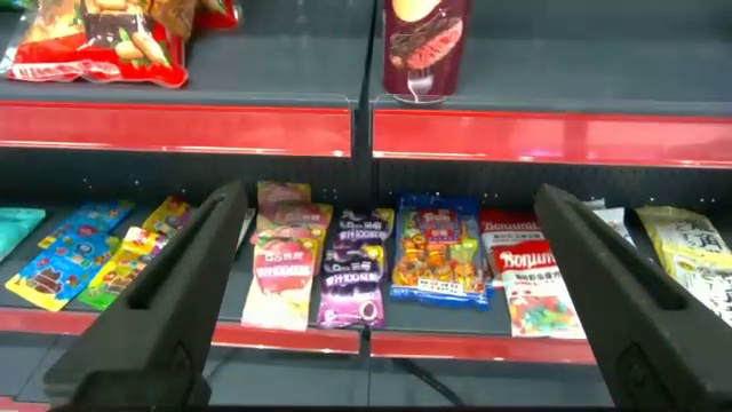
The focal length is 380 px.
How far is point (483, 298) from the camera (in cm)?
62.3
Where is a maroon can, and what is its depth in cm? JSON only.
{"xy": [426, 23], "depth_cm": 26.4}
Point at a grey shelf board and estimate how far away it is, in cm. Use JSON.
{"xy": [286, 61], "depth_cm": 37.0}
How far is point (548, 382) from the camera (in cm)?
94.2
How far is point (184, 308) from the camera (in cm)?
8.2
